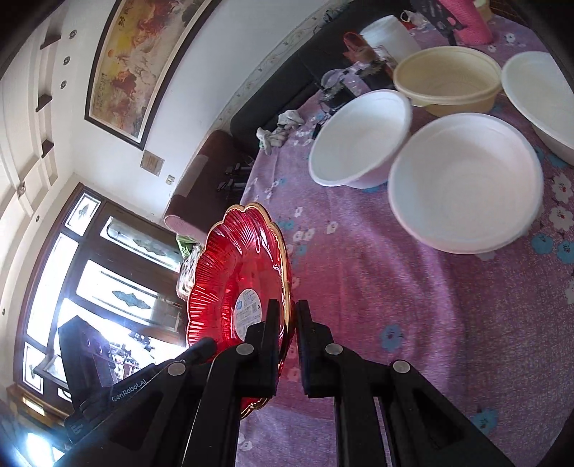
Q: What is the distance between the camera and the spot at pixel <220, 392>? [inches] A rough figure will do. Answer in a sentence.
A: From where the picture was taken, the spot at pixel <220, 392> is about 2 inches away.
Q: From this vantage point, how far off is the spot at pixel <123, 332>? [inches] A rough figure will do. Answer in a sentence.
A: Relative to the camera, the spot at pixel <123, 332> sits at a depth of 93 inches.
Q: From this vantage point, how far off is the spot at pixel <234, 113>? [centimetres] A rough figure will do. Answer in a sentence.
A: From the viewpoint of this photo, the spot at pixel <234, 113> is 162 centimetres away.
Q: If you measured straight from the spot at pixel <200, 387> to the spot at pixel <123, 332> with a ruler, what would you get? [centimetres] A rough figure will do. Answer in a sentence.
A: The vector from the spot at pixel <200, 387> to the spot at pixel <123, 332> has a length of 339 centimetres.
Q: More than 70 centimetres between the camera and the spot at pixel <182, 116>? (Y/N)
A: Y
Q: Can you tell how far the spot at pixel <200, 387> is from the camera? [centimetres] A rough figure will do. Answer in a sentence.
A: The camera sees the spot at pixel <200, 387> at a depth of 7 centimetres.
